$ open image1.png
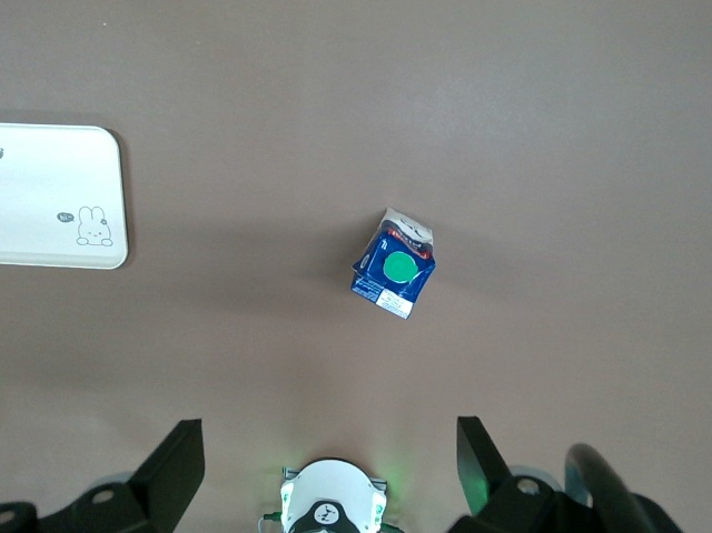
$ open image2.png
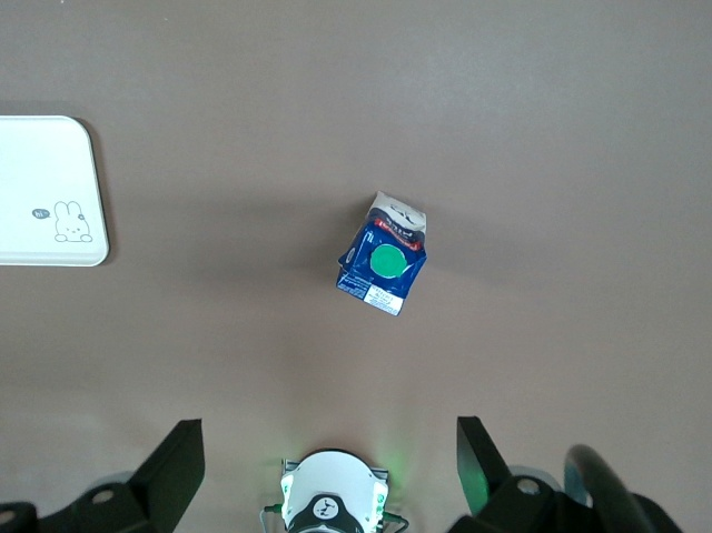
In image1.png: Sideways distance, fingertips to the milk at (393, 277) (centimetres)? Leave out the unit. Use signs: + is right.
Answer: 5.1
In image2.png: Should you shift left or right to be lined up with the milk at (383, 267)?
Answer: right
